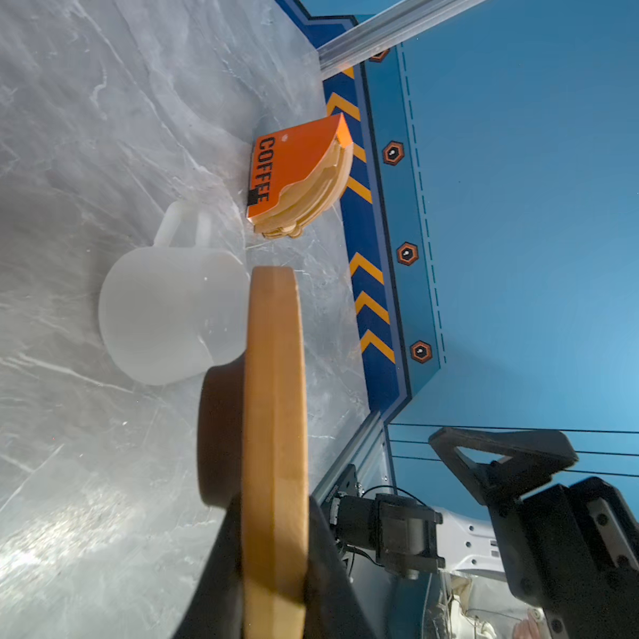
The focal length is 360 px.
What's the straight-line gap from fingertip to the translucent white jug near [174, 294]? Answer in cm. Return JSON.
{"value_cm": 16.5}

